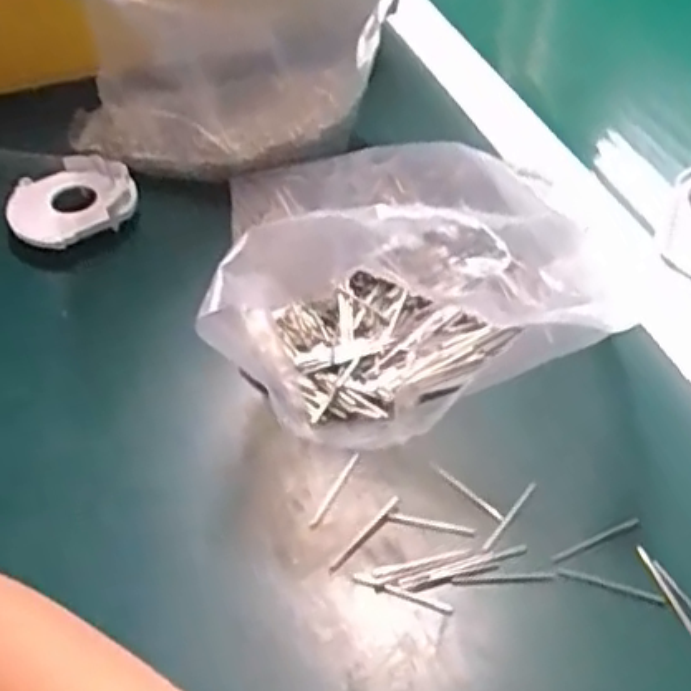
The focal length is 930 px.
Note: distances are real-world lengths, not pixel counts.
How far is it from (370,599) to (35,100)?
1.323 ft

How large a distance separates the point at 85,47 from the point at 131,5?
10.8 cm

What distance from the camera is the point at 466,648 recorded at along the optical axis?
35.3 centimetres

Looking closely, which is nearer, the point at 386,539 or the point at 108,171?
the point at 386,539

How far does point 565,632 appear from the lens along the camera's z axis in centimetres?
35.8

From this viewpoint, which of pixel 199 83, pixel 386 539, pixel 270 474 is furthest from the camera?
pixel 199 83

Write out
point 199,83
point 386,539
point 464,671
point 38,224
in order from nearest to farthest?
1. point 464,671
2. point 386,539
3. point 38,224
4. point 199,83

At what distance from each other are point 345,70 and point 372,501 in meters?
0.270

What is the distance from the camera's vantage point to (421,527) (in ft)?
1.279

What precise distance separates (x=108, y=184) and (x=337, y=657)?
0.302m

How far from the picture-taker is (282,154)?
0.529 meters

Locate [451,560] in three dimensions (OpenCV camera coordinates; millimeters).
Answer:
(43, 87, 378)

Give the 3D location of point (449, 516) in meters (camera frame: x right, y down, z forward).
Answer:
(0.044, 0.071, 0.391)

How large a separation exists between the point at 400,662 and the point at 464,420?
0.378 feet

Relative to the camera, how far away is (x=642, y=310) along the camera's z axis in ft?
1.695

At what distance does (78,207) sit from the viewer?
1.712ft

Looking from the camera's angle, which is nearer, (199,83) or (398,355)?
(398,355)

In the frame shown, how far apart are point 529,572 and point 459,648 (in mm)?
44

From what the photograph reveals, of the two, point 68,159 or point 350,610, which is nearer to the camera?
point 350,610

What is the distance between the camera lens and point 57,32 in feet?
1.811

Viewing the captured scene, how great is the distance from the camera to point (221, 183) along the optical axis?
55.0 cm

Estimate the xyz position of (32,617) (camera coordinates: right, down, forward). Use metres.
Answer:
(-0.095, 0.082, 0.289)

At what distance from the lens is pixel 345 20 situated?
58.2cm
